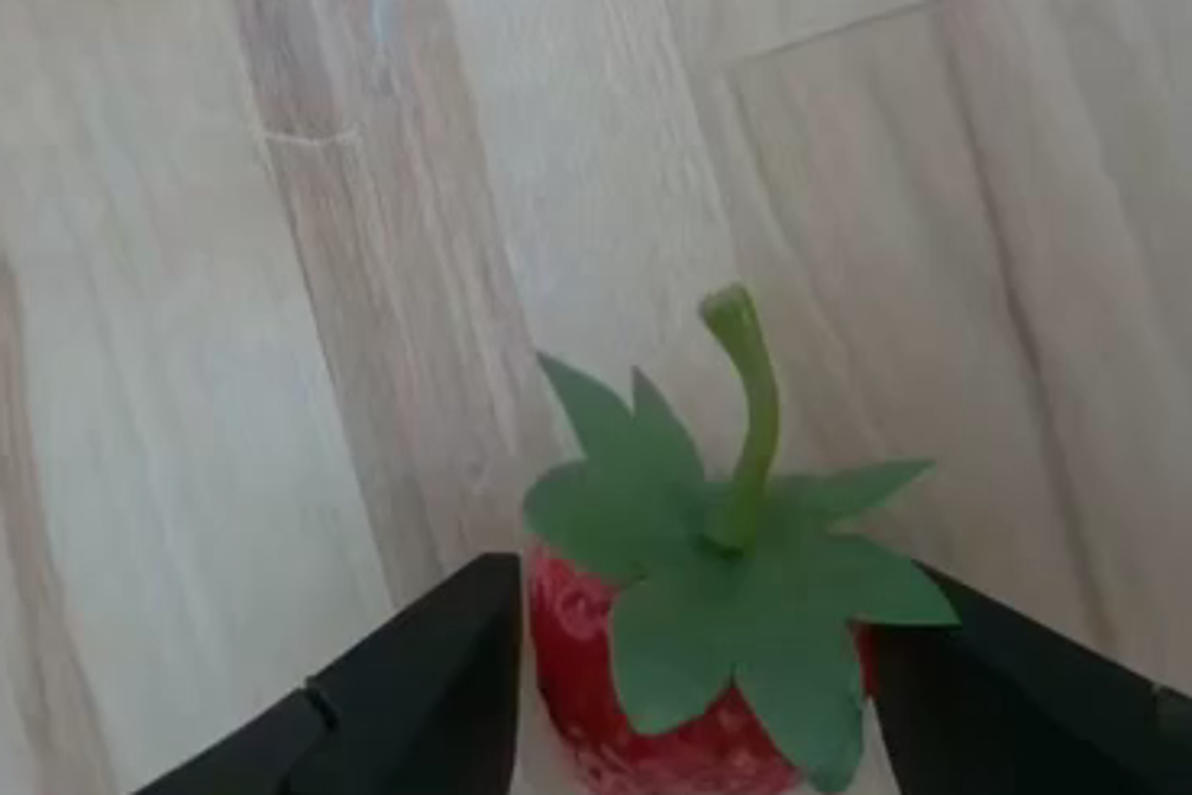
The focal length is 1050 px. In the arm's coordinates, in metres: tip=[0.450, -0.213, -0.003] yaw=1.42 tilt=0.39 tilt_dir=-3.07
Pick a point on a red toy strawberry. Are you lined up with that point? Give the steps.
Red toy strawberry: at (679, 715)
Going straight down, the gripper lands at: (706, 607)
Error right in the image ≈ -0.001 m
Error up in the image ≈ -0.004 m
Image right, in the arm's axes = (cos(yaw), sin(yaw)) = (cos(1.42), sin(1.42)) = (0.150, 0.989)
Image up, in the arm's axes = (-sin(yaw), cos(yaw)) = (-0.989, 0.150)
Move = error right · image right + error up · image up = -0.001 · (0.150, 0.989) + (-0.004) · (-0.989, 0.150) = (0.004, -0.002) m
Target = tip + move = (0.450, -0.213) + (0.004, -0.002) = (0.454, -0.215) m
Length of the move = √(0.004² + (-0.002)²) = 0.004 m
Lined up (within 0.02 m)? 0.004 < 0.02, so yes
